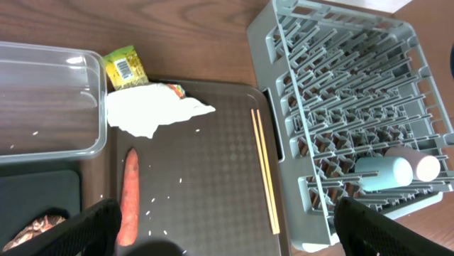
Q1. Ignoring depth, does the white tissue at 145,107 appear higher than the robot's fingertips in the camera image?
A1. Yes.

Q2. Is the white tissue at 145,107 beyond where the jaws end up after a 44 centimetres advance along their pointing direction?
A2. No

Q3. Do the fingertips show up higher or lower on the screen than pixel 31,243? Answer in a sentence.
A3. The fingertips are higher in the frame.

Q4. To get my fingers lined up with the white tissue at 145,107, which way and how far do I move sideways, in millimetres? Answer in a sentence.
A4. Lining my fingers up with the white tissue at 145,107 takes a sideways move of 128 millimetres to the left.

